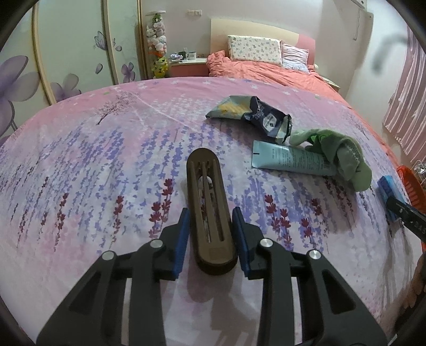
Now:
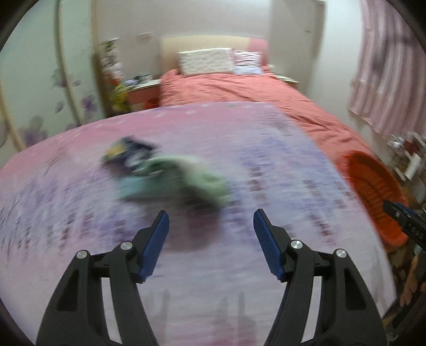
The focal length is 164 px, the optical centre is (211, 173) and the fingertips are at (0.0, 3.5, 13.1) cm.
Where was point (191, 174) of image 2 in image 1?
[360, 154]
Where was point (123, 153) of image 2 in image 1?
[251, 113]
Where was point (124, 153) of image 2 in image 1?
[253, 113]
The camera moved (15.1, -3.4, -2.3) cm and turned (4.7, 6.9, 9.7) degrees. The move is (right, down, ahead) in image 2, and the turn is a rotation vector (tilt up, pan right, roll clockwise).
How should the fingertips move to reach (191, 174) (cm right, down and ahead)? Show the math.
Same point in image 1: (360, 154)
Lens distortion: too large to triangulate
Estimated depth ≈ 15.3 cm
Right of the camera ≈ -2.0 cm
Down from the camera ≈ 0.2 cm
From the fingertips = (right, down, depth) - fingertips = (-2.0, 0.2, 15.3) - (0.0, 3.5, 13.1) = (-2.0, -3.3, 2.2) cm
Between the fingers? no
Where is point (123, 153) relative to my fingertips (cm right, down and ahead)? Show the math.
Same point in image 1: (251, 113)
Lens distortion: too large to triangulate
Estimated depth ≈ 22.2 cm
Right of the camera ≈ -13.4 cm
Down from the camera ≈ -3.0 cm
From the fingertips = (right, down, depth) - fingertips = (-13.4, -3.0, 22.2) - (0.0, 3.5, 13.1) = (-13.4, -6.5, 9.1) cm
Between the fingers? no
